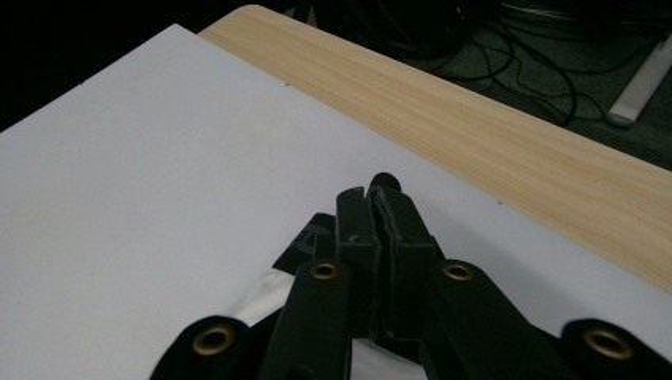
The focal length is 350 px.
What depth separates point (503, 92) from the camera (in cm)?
118.3

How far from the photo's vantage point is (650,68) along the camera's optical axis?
42.65 inches

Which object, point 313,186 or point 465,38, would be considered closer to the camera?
point 313,186

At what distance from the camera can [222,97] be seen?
31.3cm

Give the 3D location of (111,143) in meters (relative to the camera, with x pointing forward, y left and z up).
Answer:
(0.304, 0.199, 0.041)

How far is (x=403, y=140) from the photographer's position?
0.919ft

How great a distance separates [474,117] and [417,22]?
1125 mm

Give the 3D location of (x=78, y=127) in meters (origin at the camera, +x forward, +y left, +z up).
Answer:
(0.326, 0.245, 0.060)

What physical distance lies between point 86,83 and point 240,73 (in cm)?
18.0

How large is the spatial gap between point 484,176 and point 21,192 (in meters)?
0.37

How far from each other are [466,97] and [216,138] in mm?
214

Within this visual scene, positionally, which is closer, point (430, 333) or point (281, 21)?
point (430, 333)

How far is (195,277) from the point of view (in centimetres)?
21.4

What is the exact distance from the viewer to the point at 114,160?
0.955 ft

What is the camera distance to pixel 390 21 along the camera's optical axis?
1.25 metres

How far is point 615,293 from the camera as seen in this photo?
0.17 meters

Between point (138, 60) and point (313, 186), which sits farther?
point (138, 60)
